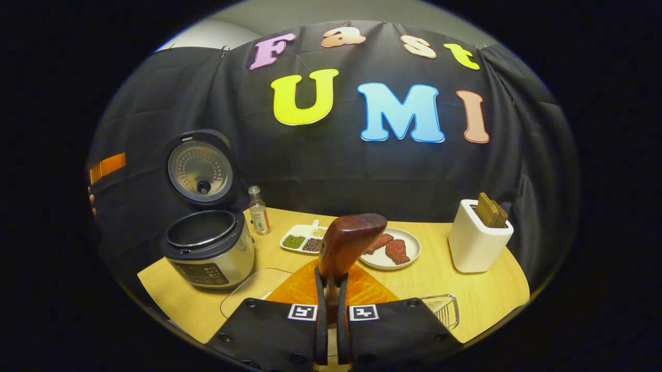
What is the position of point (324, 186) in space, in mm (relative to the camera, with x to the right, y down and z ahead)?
(-37, -13, 725)

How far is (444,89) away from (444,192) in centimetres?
53.7

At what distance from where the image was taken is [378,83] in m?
0.535

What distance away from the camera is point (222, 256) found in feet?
0.755

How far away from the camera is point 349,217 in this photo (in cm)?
8.9

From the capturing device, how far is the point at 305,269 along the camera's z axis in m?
0.115

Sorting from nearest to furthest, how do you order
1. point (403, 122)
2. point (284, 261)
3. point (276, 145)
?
1. point (284, 261)
2. point (403, 122)
3. point (276, 145)

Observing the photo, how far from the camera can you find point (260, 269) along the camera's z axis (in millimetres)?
374

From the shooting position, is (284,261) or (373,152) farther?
(373,152)

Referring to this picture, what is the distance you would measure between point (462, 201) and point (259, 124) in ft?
2.915

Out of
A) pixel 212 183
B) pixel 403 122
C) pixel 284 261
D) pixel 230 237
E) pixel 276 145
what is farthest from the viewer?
pixel 276 145

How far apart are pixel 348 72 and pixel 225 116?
67.3 cm

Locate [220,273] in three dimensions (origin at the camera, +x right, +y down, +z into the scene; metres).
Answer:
(-0.219, 0.185, 0.226)

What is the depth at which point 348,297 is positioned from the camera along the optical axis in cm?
8.2

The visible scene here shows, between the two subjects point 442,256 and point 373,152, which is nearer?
point 442,256

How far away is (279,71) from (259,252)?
882 millimetres

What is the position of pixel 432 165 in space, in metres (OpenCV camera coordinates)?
(0.411, -0.114, 0.590)

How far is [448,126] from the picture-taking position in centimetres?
52.2

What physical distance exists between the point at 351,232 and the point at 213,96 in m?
1.074

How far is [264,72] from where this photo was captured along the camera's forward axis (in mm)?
573

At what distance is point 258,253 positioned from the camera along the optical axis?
1.467 ft

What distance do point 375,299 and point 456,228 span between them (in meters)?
0.474
